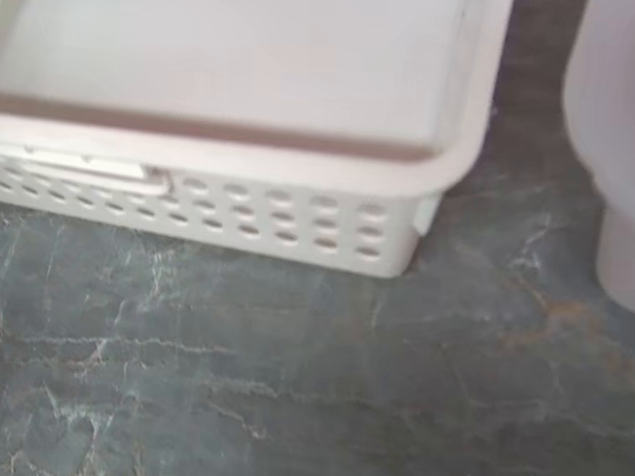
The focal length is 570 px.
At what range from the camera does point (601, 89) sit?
148mm

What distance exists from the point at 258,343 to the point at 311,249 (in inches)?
1.58

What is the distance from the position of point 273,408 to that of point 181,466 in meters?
0.042

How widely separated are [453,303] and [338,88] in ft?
0.344

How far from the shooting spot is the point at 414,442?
0.217m

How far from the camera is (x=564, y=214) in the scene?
0.256m

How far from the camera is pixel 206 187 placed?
20.3 cm

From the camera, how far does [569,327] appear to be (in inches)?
9.31

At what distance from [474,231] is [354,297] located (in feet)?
0.167

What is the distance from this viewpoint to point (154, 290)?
24.4cm

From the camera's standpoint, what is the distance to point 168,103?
0.285 metres

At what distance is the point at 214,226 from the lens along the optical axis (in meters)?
0.232

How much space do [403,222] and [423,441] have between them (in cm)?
7.4

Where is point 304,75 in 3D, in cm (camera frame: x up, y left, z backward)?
(6.9, 1.0, -28.9)

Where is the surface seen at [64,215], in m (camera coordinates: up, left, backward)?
(0.012, 0.122, -0.262)

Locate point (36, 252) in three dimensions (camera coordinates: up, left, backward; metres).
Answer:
(-0.004, 0.134, -0.253)

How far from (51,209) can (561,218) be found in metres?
0.211

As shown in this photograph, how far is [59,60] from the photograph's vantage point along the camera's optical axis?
11.86 inches
